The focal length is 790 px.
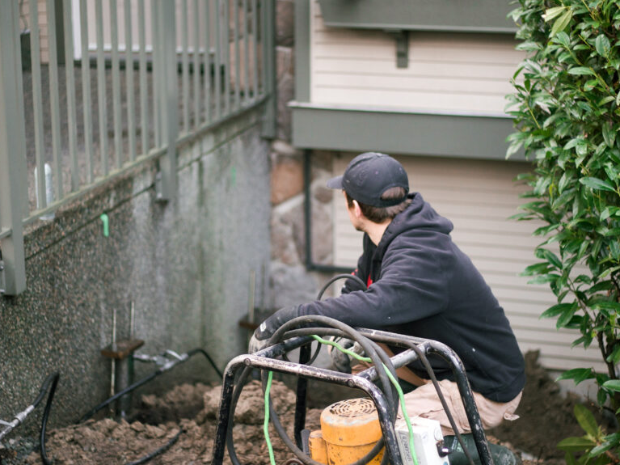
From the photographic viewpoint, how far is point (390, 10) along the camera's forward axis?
17.9ft

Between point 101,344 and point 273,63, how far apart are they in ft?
9.92

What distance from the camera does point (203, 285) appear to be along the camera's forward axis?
5534 mm

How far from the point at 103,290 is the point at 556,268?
229cm

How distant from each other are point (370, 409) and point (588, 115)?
1.48 metres

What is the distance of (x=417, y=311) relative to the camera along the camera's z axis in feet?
9.09

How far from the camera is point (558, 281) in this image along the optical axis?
3.37 m

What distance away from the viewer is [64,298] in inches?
149

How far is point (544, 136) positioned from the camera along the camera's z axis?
340 cm

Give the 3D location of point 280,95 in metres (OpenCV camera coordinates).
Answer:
(-0.24, -1.12, 6.44)

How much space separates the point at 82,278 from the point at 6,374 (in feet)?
2.33

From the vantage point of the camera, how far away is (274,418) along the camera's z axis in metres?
2.60

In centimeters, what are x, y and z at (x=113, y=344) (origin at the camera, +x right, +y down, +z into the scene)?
(-105, 60, 423)

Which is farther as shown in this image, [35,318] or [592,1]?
[35,318]

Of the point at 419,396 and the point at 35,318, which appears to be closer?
the point at 419,396

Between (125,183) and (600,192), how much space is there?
251 cm

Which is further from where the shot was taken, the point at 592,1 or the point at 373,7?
the point at 373,7

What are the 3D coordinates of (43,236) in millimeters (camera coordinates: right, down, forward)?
(-1213, 18, 3586)

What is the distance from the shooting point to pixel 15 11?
324 centimetres

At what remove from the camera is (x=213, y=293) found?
573 cm

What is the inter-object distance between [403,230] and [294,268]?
3805 millimetres

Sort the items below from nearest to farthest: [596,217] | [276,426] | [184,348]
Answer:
[276,426] < [596,217] < [184,348]

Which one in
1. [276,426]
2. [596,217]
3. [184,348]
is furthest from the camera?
[184,348]
